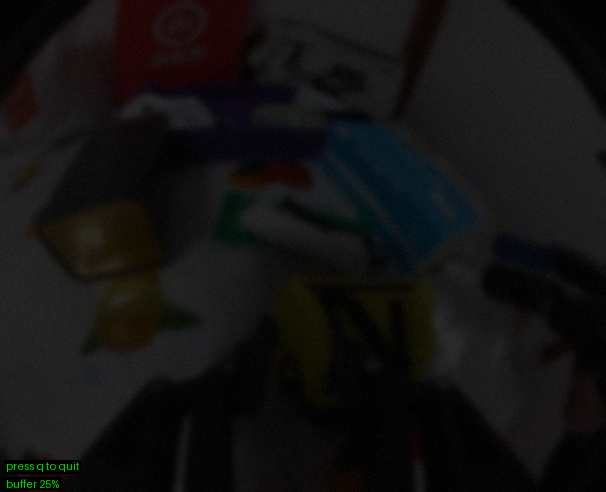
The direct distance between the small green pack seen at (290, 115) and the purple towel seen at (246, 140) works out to 52 mm.
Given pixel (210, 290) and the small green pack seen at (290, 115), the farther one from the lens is the small green pack seen at (290, 115).
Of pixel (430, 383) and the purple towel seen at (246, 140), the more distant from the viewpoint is the purple towel seen at (246, 140).
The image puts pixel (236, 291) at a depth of 139 mm.
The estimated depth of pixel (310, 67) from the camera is 305 mm.
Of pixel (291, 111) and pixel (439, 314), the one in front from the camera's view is pixel (439, 314).
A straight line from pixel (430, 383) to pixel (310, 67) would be 459 mm long.
